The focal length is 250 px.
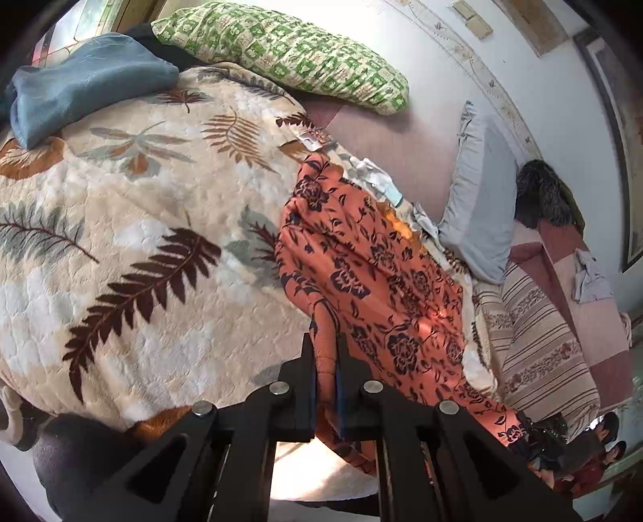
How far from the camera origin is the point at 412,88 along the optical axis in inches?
26.41

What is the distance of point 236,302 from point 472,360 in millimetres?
556

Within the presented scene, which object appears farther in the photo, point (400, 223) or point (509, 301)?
point (509, 301)

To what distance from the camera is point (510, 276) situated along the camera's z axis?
0.77 m

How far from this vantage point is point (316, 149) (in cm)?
50.6

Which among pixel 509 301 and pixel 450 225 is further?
pixel 509 301

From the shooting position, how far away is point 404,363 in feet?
1.14

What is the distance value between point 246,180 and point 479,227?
0.65 meters

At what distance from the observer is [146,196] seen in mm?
201

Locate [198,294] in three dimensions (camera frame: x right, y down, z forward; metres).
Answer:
(-0.118, 0.018, 0.216)

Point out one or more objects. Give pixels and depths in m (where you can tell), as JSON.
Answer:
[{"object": "leaf-print blanket", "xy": [133, 225], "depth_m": 0.189}, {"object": "green patterned pillow", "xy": [289, 52]}, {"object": "blue cloth", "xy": [80, 84]}, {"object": "grey pillow", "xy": [478, 209], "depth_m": 0.604}, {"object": "orange floral garment", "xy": [382, 273], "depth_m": 0.427}]

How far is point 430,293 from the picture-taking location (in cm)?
51.4

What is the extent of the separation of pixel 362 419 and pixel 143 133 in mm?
407

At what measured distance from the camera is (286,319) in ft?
0.89

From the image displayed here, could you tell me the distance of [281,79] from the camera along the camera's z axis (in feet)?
1.43

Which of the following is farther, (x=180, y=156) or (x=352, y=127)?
(x=352, y=127)

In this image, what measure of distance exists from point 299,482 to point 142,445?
6.35 inches

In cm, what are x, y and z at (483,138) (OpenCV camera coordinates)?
(53.6, -45.3, 58.7)
